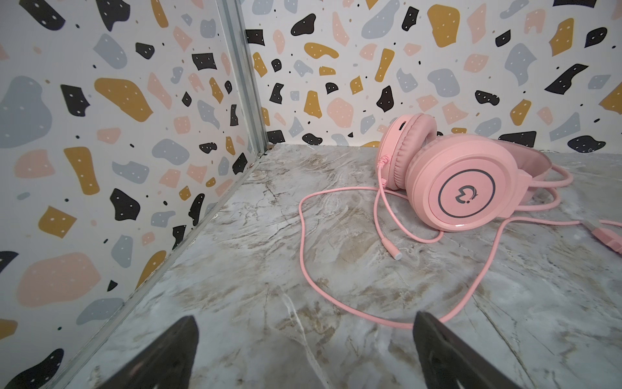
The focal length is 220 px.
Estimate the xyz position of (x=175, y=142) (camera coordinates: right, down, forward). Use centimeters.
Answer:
(-20.9, -9.2, 34.7)

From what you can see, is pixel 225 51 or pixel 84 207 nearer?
pixel 84 207

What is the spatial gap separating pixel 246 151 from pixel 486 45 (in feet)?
1.586

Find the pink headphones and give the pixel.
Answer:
(466, 188)

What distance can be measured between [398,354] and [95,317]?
33.9 cm

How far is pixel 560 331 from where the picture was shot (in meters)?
0.176

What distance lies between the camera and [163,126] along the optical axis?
1.069 ft

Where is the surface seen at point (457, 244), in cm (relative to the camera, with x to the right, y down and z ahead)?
(17.4, 4.3, 25.1)

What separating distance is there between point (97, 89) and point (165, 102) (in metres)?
0.082

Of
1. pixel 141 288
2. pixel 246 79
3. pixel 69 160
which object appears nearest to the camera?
pixel 69 160

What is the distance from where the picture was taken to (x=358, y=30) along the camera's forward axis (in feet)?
1.262

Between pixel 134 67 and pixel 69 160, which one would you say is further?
pixel 134 67

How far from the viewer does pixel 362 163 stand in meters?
0.407

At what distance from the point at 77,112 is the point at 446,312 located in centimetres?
41.7

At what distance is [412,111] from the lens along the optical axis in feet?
1.425

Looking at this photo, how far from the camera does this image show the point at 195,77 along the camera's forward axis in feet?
1.213

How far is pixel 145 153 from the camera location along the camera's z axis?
305mm

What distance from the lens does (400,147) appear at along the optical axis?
0.275 meters
